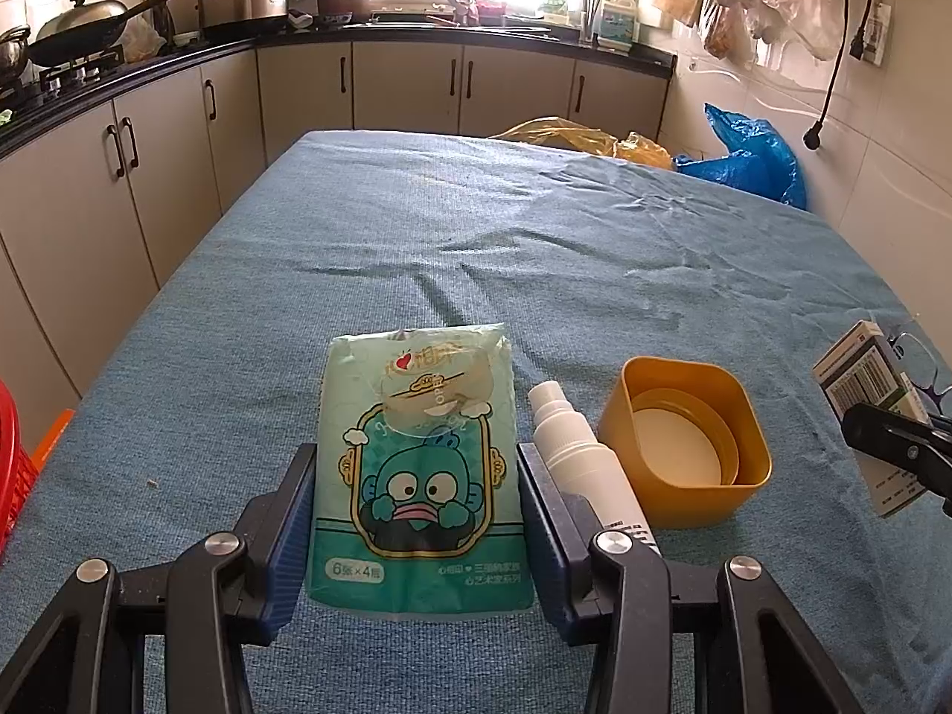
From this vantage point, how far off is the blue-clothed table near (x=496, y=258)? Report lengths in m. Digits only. 0.277
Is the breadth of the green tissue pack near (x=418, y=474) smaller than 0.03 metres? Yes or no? No
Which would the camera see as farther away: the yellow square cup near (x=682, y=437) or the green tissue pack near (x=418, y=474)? yellow square cup
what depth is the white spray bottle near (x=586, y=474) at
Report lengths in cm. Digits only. 13.5
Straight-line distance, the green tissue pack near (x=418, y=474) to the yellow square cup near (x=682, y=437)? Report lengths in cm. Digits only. 13.0
